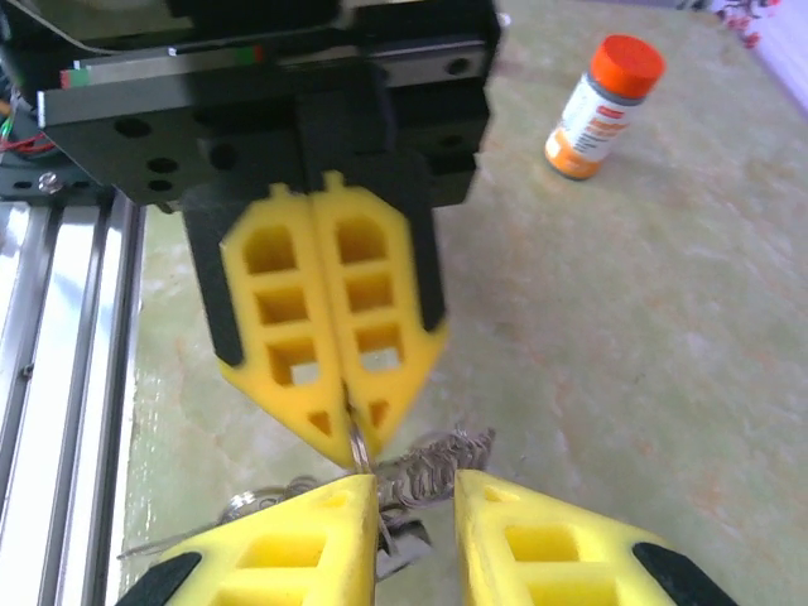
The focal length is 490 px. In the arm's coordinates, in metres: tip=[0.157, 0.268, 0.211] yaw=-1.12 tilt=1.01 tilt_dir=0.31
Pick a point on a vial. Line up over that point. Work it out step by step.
Vial: pixel (626, 66)
Going straight down, the gripper lands at: (397, 515)
Error right in the picture ~ 0.181 m
Error up in the picture ~ 0.317 m
Picture right, in the arm's axes = (cos(yaw), sin(yaw)) = (cos(-1.12), sin(-1.12)) = (0.436, -0.900)
Picture up, in the arm's axes = (-sin(yaw), cos(yaw)) = (0.900, 0.436)
Move = error right * picture right + error up * picture up = 0.181 * (0.436, -0.900) + 0.317 * (0.900, 0.436) = (0.364, -0.025) m
Goal = tip + move = (0.157, 0.268) + (0.364, -0.025) = (0.521, 0.243) m
Distance to move = sqrt(0.364**2 + (-0.025)**2) = 0.365 m
Already lined up (within 0.02 m)? 0.365 >= 0.02, so no
